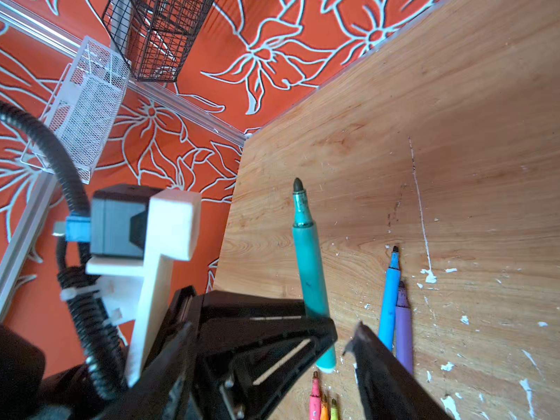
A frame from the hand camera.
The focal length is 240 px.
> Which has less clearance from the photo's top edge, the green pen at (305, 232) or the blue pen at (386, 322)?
the green pen
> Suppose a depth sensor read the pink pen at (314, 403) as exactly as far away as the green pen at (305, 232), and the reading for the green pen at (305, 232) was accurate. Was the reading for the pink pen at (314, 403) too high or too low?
too low
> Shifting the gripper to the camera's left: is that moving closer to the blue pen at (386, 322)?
no
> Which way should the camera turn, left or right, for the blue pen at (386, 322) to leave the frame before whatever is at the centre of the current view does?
left
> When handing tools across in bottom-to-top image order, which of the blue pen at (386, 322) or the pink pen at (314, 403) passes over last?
the blue pen
